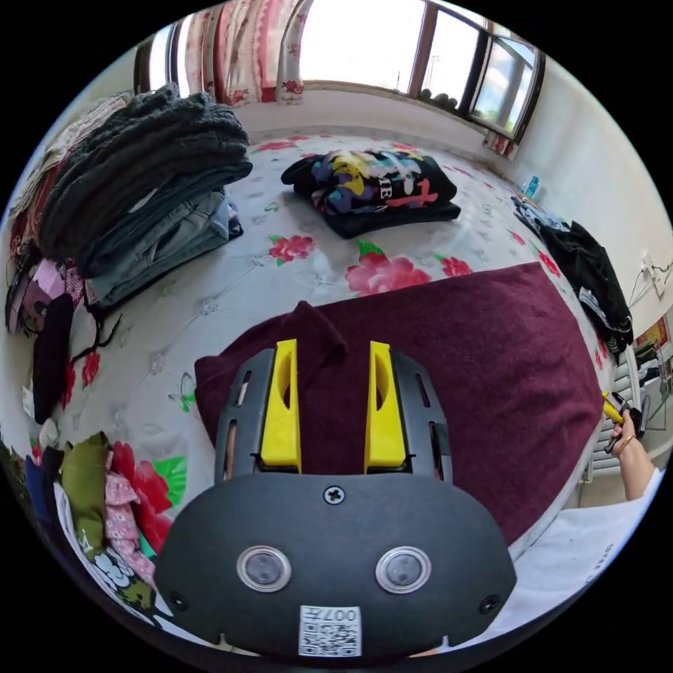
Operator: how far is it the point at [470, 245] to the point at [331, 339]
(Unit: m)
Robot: Approx. 0.411 metres.
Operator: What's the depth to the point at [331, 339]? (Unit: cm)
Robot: Approx. 22.8 centimetres.
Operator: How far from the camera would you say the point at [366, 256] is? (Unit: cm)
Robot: Approx. 31.5 centimetres.
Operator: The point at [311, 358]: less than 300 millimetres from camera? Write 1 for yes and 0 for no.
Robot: 1
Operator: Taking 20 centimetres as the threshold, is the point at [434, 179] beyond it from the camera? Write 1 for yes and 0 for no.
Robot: 1
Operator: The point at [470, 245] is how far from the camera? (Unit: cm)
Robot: Approx. 36.9 centimetres.
